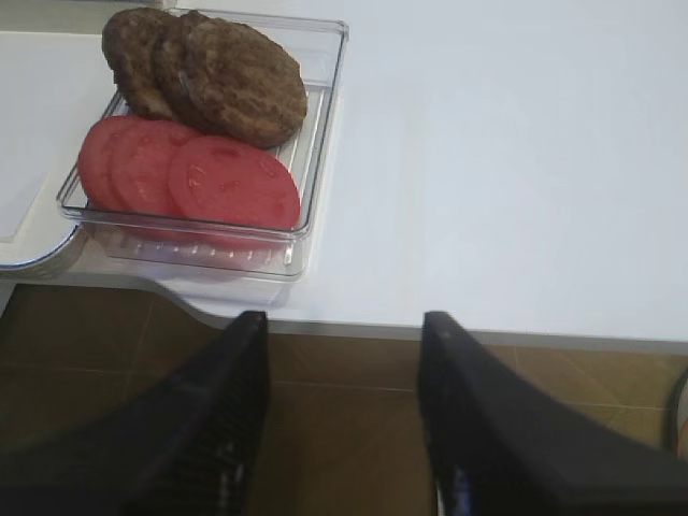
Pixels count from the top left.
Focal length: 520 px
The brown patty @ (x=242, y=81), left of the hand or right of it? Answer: Left
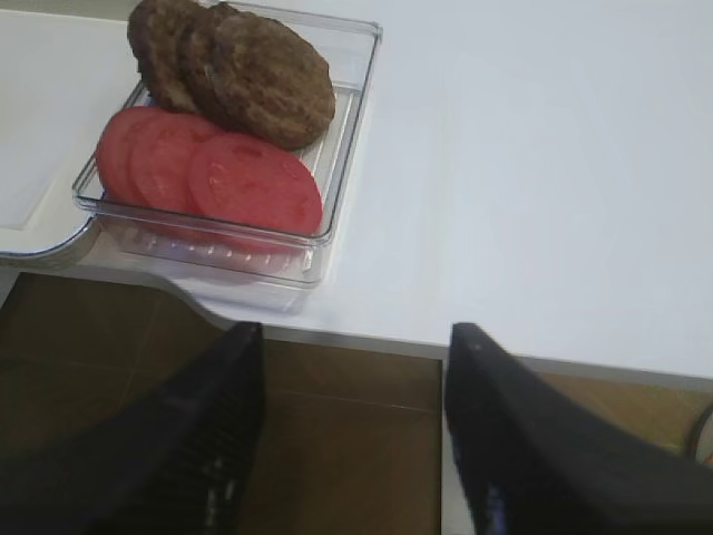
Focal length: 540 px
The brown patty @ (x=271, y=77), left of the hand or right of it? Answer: Left
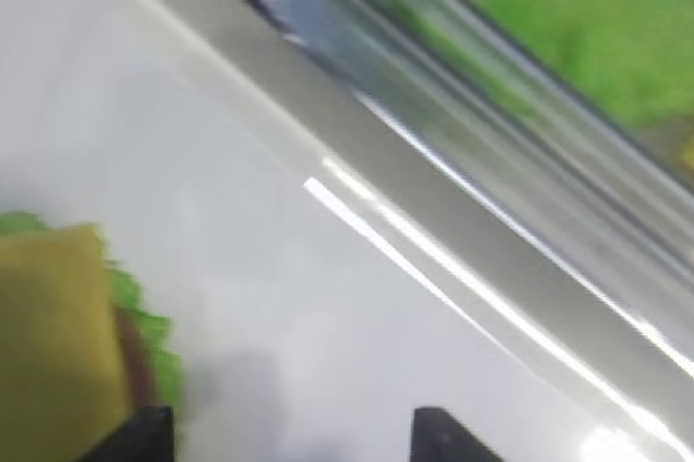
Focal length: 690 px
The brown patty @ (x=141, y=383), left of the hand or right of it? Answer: Left
